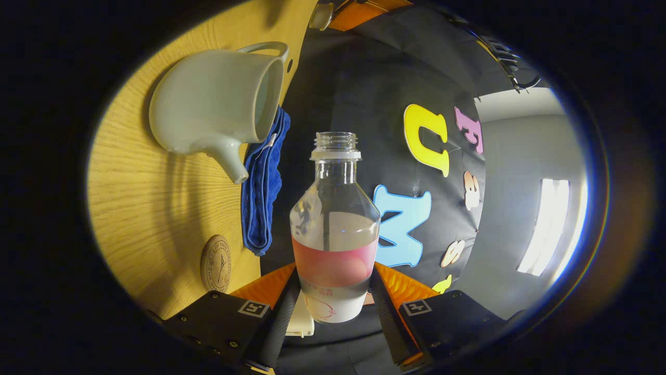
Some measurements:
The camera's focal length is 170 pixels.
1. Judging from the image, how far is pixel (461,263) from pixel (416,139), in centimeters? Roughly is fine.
96 centimeters
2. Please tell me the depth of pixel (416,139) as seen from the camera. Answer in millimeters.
587 millimeters
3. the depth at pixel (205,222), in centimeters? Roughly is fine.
12 centimeters
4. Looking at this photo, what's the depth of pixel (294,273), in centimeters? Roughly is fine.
12 centimeters
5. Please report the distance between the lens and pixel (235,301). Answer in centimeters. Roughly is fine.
6 centimeters
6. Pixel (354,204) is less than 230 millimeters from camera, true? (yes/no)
yes
